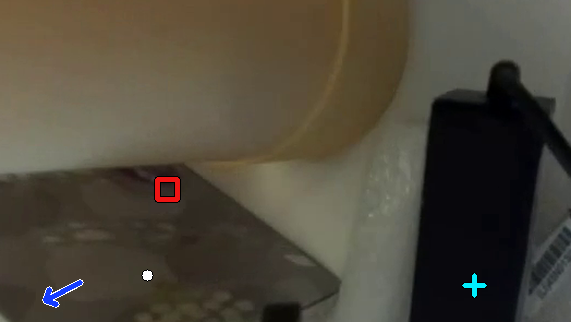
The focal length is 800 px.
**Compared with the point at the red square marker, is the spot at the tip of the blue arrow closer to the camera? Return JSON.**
{"value": true}

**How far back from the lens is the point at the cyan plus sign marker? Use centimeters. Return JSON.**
{"value_cm": 18.8}

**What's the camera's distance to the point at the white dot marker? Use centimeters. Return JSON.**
{"value_cm": 24.8}

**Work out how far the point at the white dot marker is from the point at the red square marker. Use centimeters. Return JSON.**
{"value_cm": 6.4}

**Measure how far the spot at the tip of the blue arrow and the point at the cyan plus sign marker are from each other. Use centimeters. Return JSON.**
{"value_cm": 11.4}

